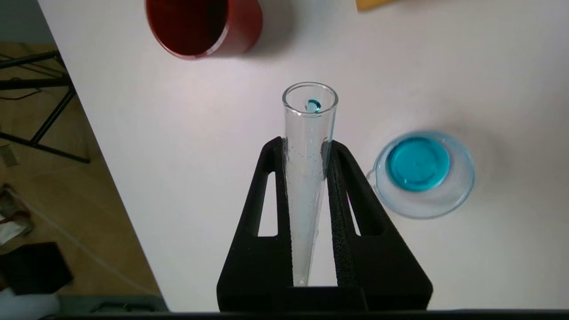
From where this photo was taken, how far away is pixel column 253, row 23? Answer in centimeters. 27.7
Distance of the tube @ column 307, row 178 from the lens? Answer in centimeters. 12.0
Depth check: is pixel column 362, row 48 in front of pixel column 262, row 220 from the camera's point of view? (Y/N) Y
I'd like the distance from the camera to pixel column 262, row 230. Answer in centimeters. 38.6
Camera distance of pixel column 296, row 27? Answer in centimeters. 30.3
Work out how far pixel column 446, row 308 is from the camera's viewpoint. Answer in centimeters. 34.4
